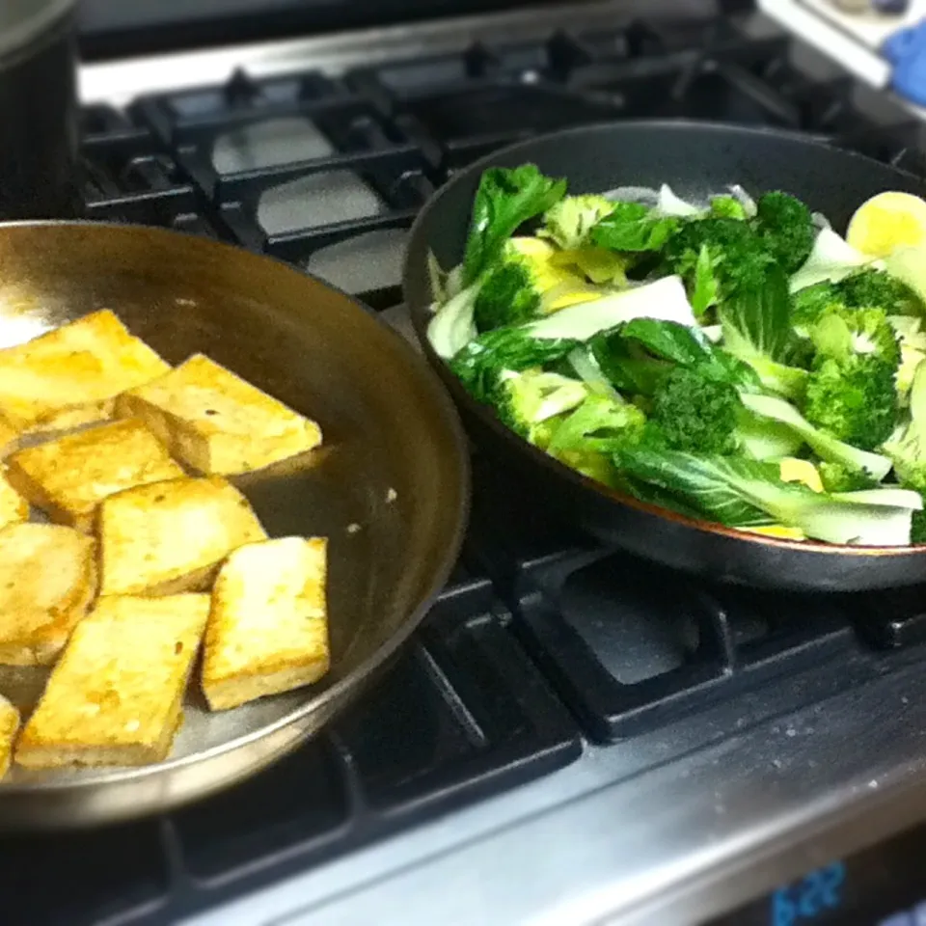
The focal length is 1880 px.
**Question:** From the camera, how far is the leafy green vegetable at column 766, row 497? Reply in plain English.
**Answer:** Seen from the camera, the leafy green vegetable at column 766, row 497 lies at a depth of 70.1 cm.

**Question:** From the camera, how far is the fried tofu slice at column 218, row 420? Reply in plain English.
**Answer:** Seen from the camera, the fried tofu slice at column 218, row 420 lies at a depth of 74.9 cm.

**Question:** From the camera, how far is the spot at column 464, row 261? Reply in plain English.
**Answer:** Seen from the camera, the spot at column 464, row 261 lies at a depth of 81.9 cm.

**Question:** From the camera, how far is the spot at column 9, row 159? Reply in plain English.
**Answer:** Seen from the camera, the spot at column 9, row 159 lies at a depth of 79.3 cm.

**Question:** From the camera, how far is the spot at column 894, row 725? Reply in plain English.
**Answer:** Seen from the camera, the spot at column 894, row 725 lies at a depth of 67.5 cm.

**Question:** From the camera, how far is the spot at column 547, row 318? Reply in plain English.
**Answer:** Seen from the camera, the spot at column 547, row 318 lies at a depth of 78.5 cm.

